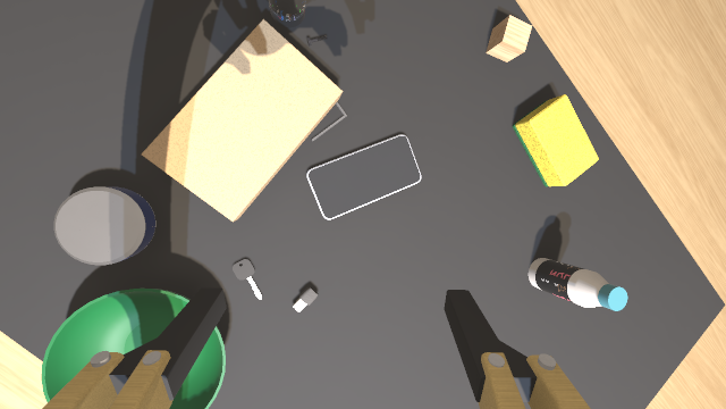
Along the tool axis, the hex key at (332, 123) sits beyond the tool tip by 32 cm.
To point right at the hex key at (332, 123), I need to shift 3 cm to the left and 2 cm up.
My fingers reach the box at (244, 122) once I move 12 cm to the left, 3 cm up and 26 cm forward.
